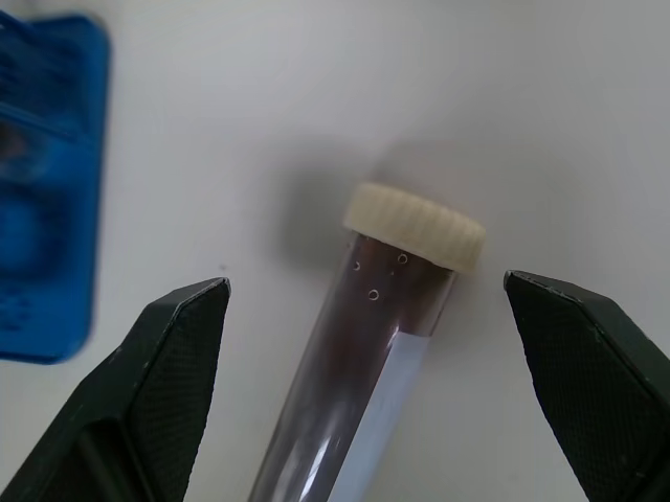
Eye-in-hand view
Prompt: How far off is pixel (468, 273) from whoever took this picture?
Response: about 0.105 m

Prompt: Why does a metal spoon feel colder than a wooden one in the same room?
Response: Metal conducts heat away from your hand faster than wood does.

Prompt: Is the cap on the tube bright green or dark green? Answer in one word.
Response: Cream

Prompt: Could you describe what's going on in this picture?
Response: A dark, glossy tube with a cream-coloured cap lies on a pale surface, with a light strip along one side of it. Two black gripper fingers reach in from the lower left and lower right. Part of a blue plastic object shows at the left edge.

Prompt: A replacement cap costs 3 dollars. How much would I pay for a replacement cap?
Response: 3 dollars

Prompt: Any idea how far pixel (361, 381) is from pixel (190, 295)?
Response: about 0.049 m

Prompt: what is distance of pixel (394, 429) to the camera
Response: about 0.112 m

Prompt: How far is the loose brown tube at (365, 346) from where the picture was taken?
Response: about 0.103 m

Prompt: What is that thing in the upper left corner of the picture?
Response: It is a blue plastic object with rounded corners that looks like a tray or rack.

